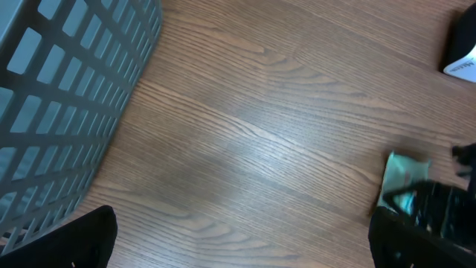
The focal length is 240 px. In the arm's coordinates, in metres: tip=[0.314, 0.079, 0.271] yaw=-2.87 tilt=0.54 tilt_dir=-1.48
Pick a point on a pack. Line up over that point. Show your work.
Pack: at (402, 175)
Going straight down, the gripper lands at: (219, 170)
Error right in the picture ≈ 0.296 m
Error up in the picture ≈ -0.009 m
Picture right, in the arm's axes = (cos(yaw), sin(yaw)) = (cos(-2.87), sin(-2.87)) = (-0.963, -0.268)
Picture up, in the arm's axes = (-sin(yaw), cos(yaw)) = (0.268, -0.963)
Move = error right × picture right + error up × picture up = 0.296 × (-0.963, -0.268) + (-0.009) × (0.268, -0.963) = (-0.287, -0.071) m
Goal = tip + move = (0.314, 0.079) + (-0.287, -0.071) = (0.027, 0.008) m
Length of the move = √((-0.287)² + (-0.071)²) = 0.296 m
Lined up before moving (within 0.02 m)? 0.296 ≥ 0.02, so no
